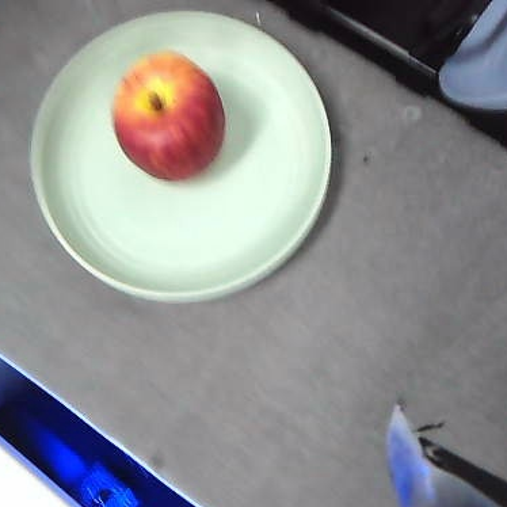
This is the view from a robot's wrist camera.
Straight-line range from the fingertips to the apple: 27.8 centimetres.
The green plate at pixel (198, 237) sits 41.9 centimetres from the camera.
